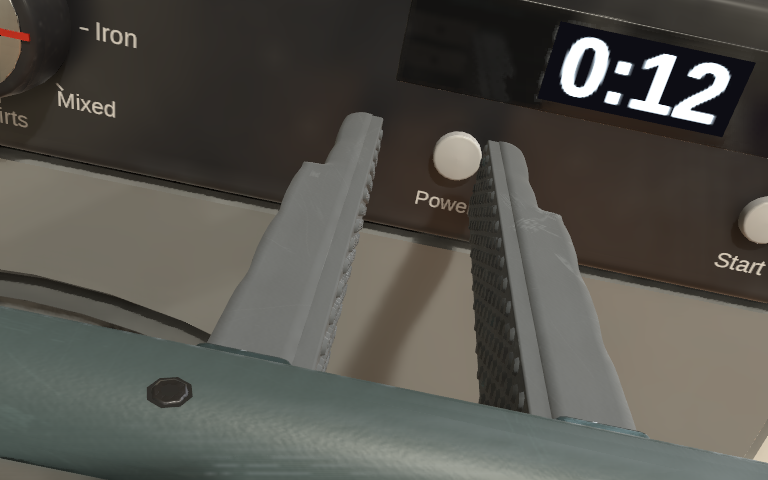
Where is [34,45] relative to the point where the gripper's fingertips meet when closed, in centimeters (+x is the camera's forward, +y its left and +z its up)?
(-0.6, 11.6, 3.5)

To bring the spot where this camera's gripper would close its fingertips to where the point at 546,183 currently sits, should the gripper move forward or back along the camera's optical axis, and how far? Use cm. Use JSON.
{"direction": "forward", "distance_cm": 2.1}

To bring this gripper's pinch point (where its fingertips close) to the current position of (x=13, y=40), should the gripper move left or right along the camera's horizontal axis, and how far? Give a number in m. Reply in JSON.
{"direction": "left", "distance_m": 0.122}

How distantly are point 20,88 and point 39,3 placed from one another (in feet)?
0.09

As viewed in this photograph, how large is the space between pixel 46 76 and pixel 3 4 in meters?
0.03

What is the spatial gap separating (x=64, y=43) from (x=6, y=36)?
1.9 centimetres

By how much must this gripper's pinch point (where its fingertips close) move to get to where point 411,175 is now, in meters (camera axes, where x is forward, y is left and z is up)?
(0.024, 0.004, -0.001)

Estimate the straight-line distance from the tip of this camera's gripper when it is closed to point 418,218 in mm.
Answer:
35

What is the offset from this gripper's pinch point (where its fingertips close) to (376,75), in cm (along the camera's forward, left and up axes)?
(0.9, 1.6, 2.9)

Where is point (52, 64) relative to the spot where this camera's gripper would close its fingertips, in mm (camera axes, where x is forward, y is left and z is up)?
(7, 118, 32)

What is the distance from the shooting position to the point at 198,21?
21.2 centimetres

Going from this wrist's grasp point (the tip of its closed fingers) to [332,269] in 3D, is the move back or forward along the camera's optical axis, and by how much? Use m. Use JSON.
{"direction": "back", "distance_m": 0.085}

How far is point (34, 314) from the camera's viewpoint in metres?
0.08

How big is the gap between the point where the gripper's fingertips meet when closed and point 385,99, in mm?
28

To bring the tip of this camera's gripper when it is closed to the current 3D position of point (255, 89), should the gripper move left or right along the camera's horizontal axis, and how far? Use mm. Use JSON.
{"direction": "left", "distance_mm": 55}

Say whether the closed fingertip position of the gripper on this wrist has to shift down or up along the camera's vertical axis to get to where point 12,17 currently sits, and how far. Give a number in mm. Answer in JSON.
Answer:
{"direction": "up", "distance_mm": 41}

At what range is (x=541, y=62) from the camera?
0.21 meters

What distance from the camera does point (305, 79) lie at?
0.22 meters

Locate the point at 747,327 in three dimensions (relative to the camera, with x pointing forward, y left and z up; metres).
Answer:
(0.252, -0.135, -0.033)

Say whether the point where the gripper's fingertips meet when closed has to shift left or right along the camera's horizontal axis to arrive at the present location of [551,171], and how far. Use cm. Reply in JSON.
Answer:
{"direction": "right", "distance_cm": 4.3}
